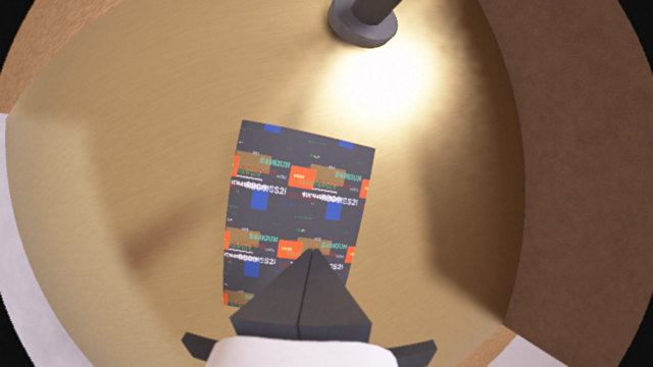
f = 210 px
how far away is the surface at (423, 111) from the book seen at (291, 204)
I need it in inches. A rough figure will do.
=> 8
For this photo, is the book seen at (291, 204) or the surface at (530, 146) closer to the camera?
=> book seen at (291, 204)
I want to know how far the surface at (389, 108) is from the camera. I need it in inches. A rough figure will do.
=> 9
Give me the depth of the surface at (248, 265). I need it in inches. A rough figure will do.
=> 7
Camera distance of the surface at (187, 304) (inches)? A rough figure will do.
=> 8
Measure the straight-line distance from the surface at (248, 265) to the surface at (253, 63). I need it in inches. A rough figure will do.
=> 8
